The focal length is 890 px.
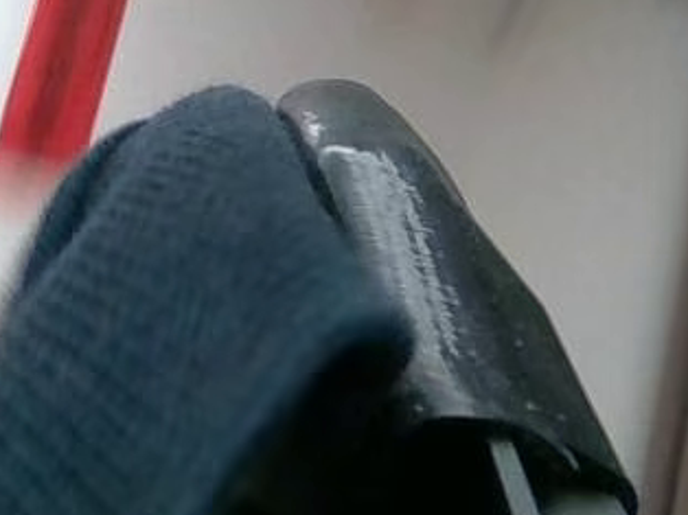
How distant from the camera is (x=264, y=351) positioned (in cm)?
8.2

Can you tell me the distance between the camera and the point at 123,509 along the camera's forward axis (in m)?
0.076

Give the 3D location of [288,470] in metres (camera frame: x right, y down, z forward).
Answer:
(-0.005, 0.019, 0.083)

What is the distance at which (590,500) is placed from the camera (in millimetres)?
87

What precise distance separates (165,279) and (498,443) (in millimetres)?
35

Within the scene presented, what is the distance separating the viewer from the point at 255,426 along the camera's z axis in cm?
7.8

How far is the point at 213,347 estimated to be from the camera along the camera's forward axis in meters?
0.083

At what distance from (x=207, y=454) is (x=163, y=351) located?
0.038 ft

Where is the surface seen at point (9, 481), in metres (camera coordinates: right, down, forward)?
(-0.031, 0.021, 0.080)

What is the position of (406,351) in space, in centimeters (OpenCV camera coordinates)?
(0.6, 0.9, 8.8)

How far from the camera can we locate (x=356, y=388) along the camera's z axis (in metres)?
0.087

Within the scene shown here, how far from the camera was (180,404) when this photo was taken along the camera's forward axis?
0.080m

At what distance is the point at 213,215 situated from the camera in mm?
94

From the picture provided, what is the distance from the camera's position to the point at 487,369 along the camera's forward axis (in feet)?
0.299
